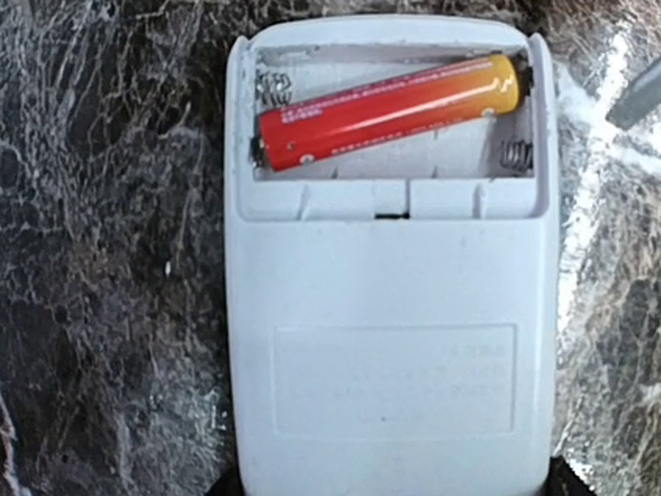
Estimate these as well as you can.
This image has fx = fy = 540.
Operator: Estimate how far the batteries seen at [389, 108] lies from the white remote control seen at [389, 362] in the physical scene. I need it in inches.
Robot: roughly 1.6 inches
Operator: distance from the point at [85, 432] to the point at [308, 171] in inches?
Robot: About 3.0 inches.
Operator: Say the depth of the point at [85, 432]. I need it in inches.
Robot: About 4.2 inches from the camera.
